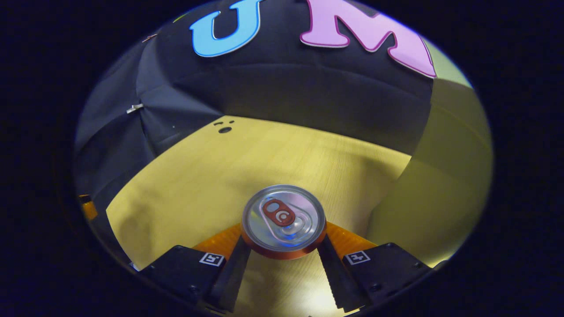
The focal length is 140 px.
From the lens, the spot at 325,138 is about 44 cm away.
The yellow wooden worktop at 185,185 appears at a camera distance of 30 cm.
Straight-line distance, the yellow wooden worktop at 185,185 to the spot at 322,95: 46 cm.
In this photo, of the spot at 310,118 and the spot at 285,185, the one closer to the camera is the spot at 285,185.
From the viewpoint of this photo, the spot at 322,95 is 34 cm away.
